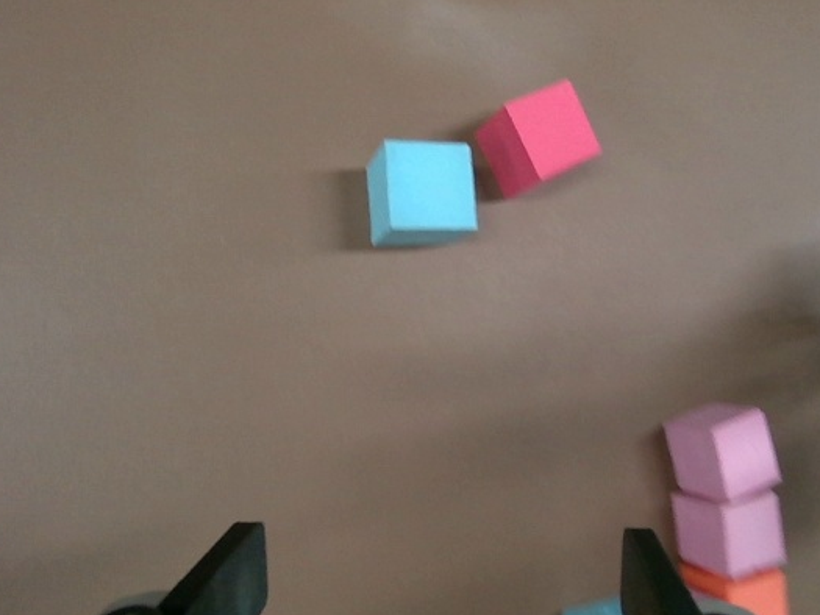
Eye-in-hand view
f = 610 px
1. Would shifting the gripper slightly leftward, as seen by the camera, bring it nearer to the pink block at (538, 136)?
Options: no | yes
no
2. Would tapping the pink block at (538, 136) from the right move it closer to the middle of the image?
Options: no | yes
yes
